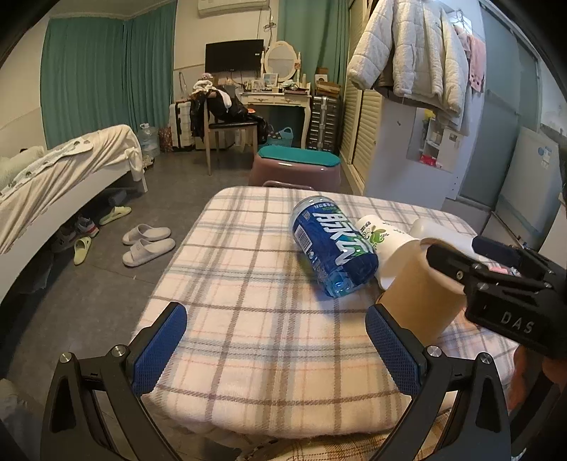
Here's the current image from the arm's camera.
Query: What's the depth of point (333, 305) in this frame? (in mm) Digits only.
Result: 220
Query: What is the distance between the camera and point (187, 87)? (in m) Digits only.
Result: 2.227
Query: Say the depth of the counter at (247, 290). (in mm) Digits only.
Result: 231
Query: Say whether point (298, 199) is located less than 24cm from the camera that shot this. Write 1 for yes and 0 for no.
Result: 0
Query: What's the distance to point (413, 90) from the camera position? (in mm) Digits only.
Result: 692
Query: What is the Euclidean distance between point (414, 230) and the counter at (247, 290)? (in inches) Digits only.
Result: 8.7
